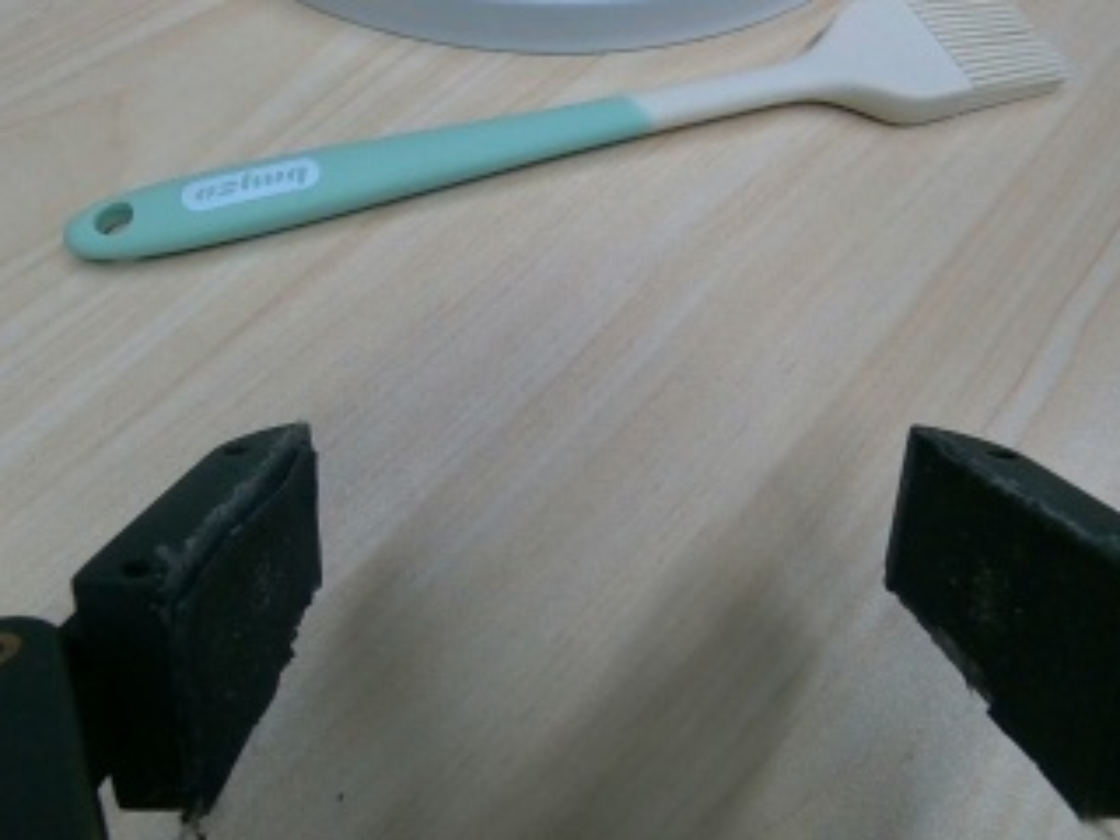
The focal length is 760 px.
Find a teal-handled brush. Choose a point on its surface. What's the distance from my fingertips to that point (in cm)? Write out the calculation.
Where the fingertips would meet: pixel (608, 463), depth ≈ 11.2 cm
Teal-handled brush: pixel (911, 61), depth ≈ 15.5 cm
Forward = object depth - fingertip depth = 15.5 - 11.2 = 4.3 cm
Right of the fingertips ≈ 6.7 cm
Down from the fingertips ≈ -8.0 cm
Straight-line distance = sqrt(forward^2 + right^2 + down^2) = sqrt(4.3^2 + 6.7^2 + (-8.0)^2) = 11.3 cm
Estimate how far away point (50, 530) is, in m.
0.116
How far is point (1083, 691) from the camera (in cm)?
6.6
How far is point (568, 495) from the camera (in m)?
0.121
